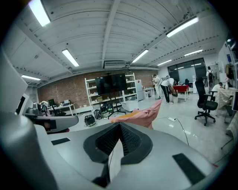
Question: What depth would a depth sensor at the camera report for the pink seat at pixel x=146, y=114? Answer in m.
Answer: 0.42 meters

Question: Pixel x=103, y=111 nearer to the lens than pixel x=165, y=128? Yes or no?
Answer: no

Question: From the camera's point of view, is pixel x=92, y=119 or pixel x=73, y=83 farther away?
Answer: pixel x=73, y=83

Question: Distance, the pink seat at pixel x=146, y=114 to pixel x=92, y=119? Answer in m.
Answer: 1.81 meters

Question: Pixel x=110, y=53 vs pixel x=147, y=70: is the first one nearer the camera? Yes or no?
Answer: yes

